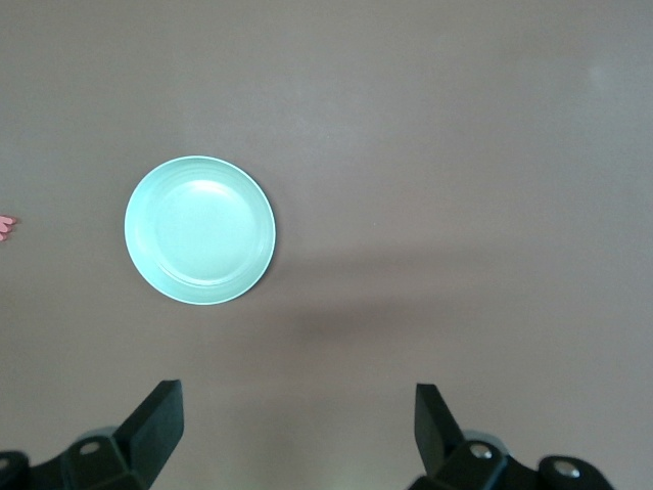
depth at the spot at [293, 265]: 55.3 cm
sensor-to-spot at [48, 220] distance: 54.4 cm
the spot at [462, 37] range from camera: 50.9 cm
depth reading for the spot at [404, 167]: 53.4 cm
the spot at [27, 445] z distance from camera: 59.3 cm
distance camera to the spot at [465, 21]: 50.6 cm
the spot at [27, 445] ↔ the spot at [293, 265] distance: 49.1 cm
